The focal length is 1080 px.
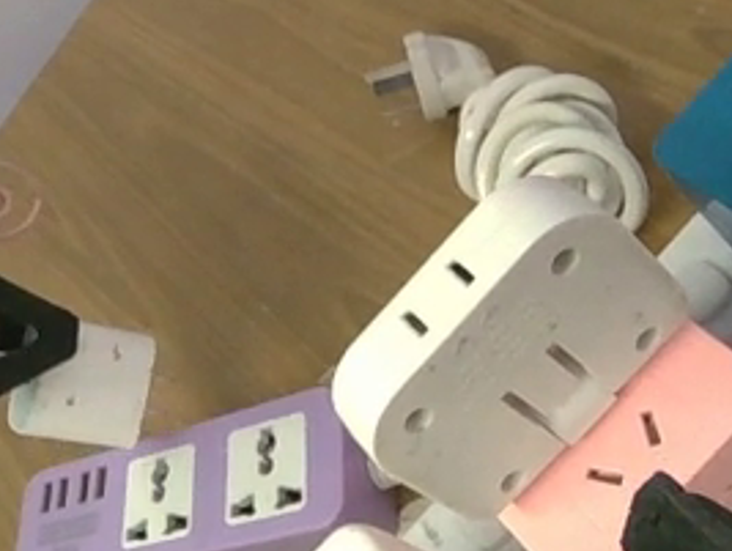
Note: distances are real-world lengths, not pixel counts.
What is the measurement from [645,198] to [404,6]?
16.8 centimetres

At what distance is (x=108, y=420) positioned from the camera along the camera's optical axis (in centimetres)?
37.4

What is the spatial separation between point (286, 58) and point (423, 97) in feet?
0.393

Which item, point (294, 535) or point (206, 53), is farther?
point (206, 53)

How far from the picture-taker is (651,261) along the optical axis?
0.718ft

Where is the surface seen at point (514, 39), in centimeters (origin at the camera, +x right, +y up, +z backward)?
(5.6, 9.2, -42.7)

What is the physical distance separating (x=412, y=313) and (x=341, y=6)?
32.0 centimetres

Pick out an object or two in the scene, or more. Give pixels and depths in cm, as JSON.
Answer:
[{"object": "purple power strip", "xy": [182, 494], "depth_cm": 38.4}, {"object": "plug", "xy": [94, 382], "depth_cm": 36.8}]

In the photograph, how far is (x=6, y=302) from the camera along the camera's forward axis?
335mm

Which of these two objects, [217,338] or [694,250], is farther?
[217,338]

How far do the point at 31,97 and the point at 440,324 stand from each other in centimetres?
50.4

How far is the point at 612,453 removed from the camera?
0.776 ft

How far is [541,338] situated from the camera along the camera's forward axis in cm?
21.4

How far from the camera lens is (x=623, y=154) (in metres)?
0.343

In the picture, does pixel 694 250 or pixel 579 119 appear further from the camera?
pixel 579 119

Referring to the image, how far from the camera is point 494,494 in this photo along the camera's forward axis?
0.768 feet

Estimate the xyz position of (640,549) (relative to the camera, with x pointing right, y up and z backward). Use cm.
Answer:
(2.3, -2.4, -10.0)

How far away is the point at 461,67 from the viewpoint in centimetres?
40.5
